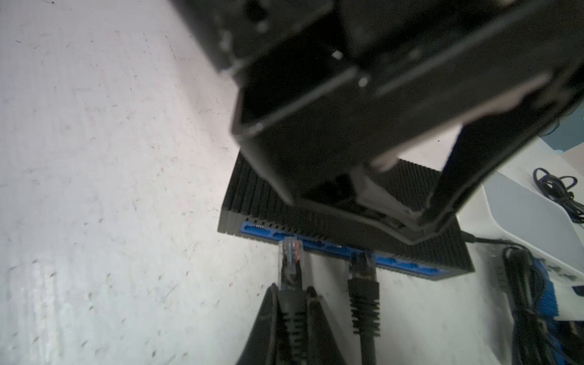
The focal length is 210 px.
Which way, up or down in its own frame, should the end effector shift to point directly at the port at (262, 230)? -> It's up.
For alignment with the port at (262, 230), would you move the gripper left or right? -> Left!
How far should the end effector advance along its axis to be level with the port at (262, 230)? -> Something like 1.8 cm.
